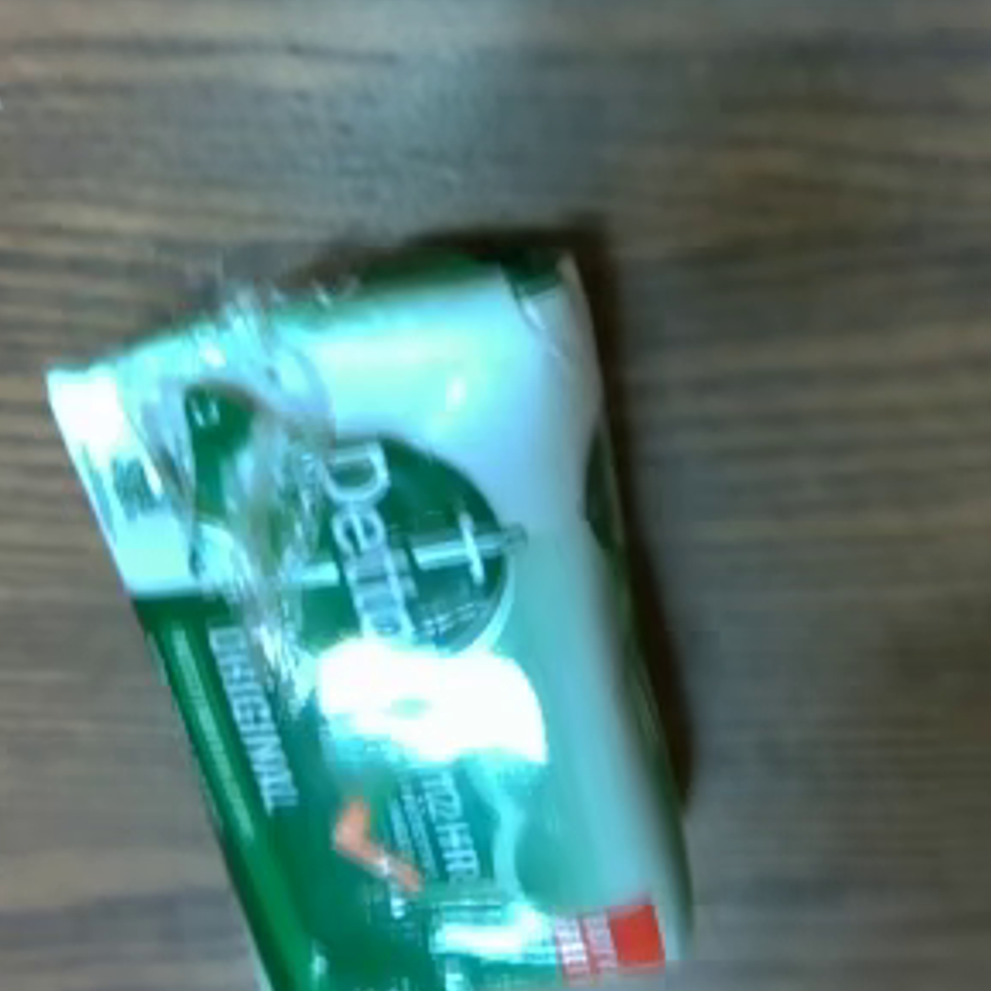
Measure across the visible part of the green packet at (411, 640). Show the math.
Real size ≈ 5.0 cm
Edges: (173, 690), (629, 595)
Size in pixels = sqrt((629 - 173)^2 + (690 - 595)^2) = 466 px
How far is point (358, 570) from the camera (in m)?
0.113
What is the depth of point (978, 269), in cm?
12.5
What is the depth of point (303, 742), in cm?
12.1
